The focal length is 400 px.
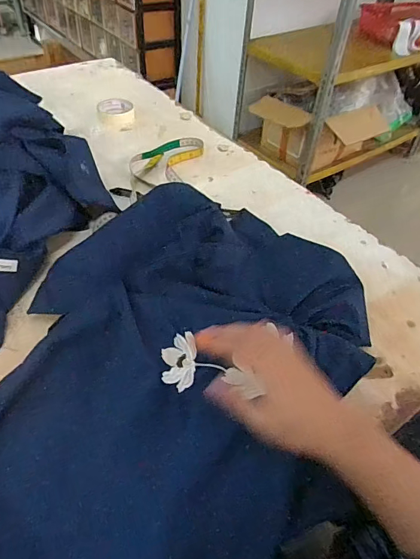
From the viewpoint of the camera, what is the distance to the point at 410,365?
1.630 ft

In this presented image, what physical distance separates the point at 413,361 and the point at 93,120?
2.594 ft

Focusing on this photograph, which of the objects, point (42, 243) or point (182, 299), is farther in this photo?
point (42, 243)

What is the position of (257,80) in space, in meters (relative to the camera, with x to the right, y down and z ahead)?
(0.214, -0.897, 1.816)

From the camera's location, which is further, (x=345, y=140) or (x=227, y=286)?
(x=345, y=140)

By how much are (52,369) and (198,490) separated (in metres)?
0.200

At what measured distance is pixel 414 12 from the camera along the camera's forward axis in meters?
1.855

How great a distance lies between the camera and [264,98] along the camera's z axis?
6.033 ft

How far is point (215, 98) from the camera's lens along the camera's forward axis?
2048mm

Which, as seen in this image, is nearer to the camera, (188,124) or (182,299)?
(182,299)

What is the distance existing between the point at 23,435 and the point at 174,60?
7.276 ft

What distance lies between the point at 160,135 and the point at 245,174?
24.2 centimetres

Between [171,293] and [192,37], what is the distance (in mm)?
1948

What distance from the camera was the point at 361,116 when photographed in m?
1.804

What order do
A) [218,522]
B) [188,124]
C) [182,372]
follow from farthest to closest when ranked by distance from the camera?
1. [188,124]
2. [182,372]
3. [218,522]

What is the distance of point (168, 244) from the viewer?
21.69 inches

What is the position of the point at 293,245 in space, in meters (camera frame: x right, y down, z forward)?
(0.115, -0.047, 0.557)

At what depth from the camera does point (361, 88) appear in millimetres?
1724

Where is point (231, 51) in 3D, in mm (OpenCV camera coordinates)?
(99, -1040, 1837)

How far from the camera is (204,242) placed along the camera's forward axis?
535 millimetres

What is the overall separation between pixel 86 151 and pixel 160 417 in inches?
17.48

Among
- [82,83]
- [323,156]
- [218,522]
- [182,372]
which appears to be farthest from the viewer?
[323,156]

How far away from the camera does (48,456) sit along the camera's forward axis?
38.6 centimetres
